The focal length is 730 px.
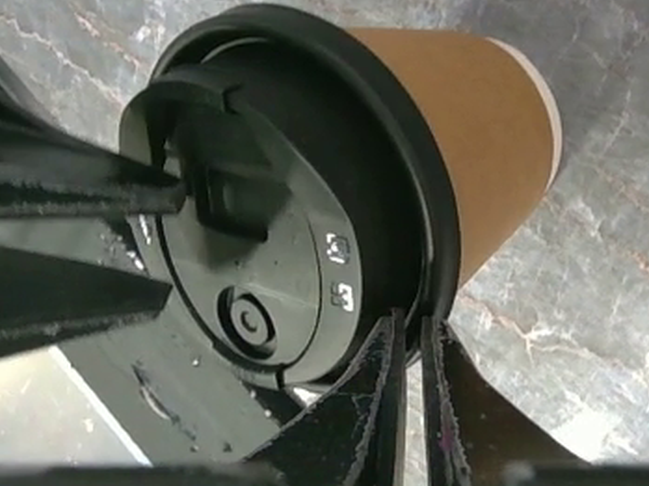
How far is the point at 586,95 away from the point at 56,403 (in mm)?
413

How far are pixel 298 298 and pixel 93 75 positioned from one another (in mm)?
247

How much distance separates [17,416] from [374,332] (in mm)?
482

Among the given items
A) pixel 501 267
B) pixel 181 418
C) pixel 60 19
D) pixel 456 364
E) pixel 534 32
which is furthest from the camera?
pixel 181 418

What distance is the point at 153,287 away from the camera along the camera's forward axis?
168 millimetres

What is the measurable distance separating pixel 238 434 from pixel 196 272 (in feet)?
0.734

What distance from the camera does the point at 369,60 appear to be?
0.465 ft

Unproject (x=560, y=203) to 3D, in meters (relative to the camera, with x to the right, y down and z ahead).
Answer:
(0.073, -0.012, 0.218)

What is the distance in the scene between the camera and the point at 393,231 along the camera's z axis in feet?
0.454

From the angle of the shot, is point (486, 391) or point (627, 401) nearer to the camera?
point (486, 391)

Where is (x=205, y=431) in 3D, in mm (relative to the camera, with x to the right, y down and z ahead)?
(-61, 98, 392)

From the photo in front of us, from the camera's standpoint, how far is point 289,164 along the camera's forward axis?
136 mm

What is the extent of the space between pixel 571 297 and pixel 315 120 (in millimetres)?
128

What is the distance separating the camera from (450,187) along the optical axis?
142mm

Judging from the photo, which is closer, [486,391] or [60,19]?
[486,391]

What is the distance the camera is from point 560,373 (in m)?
0.239

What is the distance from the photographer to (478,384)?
104 mm

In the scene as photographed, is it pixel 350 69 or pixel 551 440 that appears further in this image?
pixel 350 69

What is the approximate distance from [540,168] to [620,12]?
0.158ft

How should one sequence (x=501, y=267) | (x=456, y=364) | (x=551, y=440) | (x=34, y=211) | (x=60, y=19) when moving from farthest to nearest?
(x=60, y=19), (x=501, y=267), (x=34, y=211), (x=456, y=364), (x=551, y=440)

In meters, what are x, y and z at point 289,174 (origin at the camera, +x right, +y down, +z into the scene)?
(-0.006, -0.013, 0.137)

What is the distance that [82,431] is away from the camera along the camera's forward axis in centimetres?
48.7

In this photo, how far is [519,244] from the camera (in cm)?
23.3
